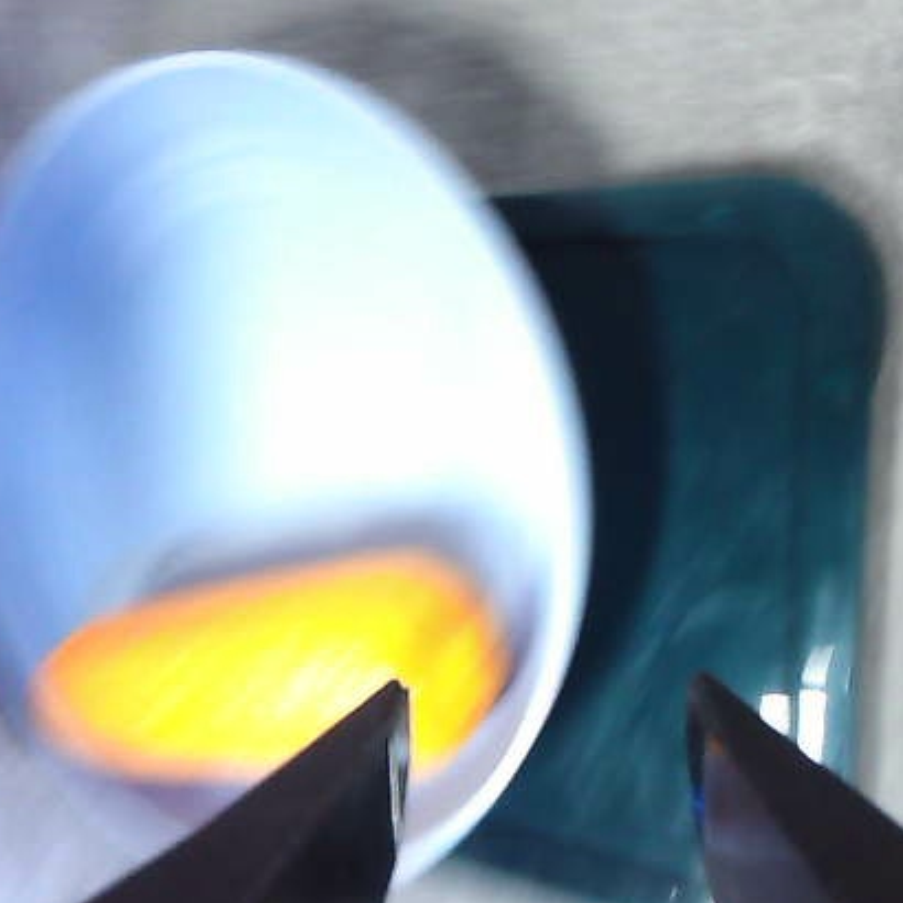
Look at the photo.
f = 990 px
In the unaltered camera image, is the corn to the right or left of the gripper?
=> left
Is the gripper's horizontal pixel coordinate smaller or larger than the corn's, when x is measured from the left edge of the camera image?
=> larger
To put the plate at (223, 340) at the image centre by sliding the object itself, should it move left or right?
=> right
